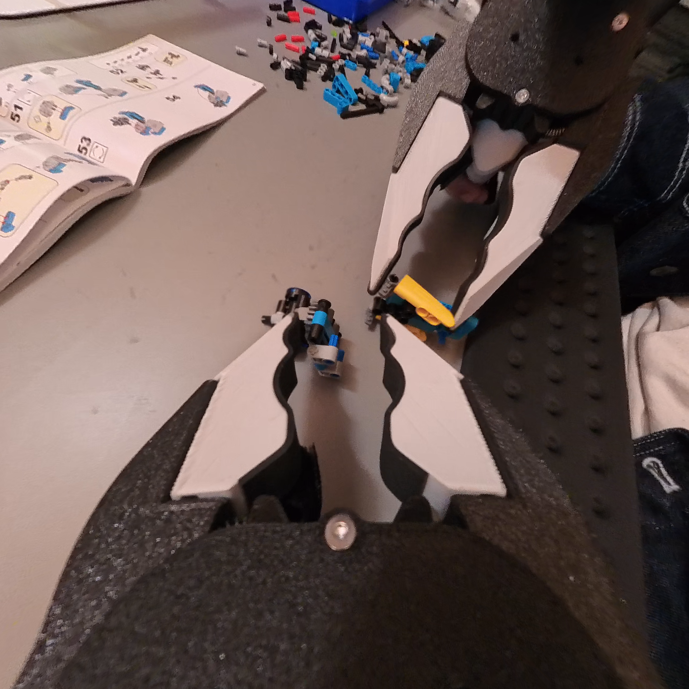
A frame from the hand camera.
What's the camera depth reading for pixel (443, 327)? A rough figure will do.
Approximately 18cm.
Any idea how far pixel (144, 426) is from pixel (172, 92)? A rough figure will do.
Approximately 29cm.
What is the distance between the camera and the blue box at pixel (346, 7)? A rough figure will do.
Approximately 38cm.
